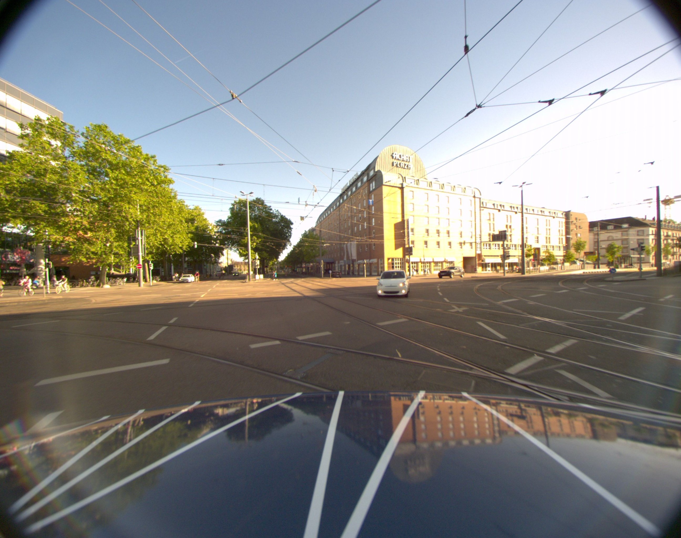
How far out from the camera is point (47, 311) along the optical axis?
11.7 meters

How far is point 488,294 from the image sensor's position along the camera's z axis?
47.7 ft

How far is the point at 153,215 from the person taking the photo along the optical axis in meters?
31.1

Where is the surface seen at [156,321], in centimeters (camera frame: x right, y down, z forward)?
(-671, 179, 868)

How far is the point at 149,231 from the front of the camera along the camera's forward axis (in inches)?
1334

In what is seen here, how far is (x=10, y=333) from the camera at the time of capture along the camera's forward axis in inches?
288

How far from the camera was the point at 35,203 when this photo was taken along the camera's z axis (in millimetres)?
23928

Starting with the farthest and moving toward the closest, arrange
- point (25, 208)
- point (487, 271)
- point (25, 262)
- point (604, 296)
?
point (487, 271) > point (25, 262) > point (25, 208) > point (604, 296)

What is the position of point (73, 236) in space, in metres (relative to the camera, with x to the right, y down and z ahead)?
(-31.42, -4.15, 28.01)

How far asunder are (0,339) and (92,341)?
9.19 feet

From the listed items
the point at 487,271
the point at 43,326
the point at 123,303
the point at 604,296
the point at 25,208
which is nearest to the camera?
the point at 43,326

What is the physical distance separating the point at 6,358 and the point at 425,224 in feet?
192

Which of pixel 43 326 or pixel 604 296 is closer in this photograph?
pixel 43 326

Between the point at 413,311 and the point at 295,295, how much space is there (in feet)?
30.5

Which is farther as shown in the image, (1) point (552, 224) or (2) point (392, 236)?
(1) point (552, 224)

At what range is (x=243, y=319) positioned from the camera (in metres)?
8.48

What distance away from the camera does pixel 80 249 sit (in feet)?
92.8

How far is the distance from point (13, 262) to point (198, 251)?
3128 centimetres

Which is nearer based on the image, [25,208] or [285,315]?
[285,315]

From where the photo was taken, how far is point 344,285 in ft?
76.5

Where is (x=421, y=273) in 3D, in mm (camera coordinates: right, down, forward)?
(18462, 492, 55189)

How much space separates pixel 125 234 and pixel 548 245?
10842 centimetres

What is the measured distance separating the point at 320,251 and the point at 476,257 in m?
41.5
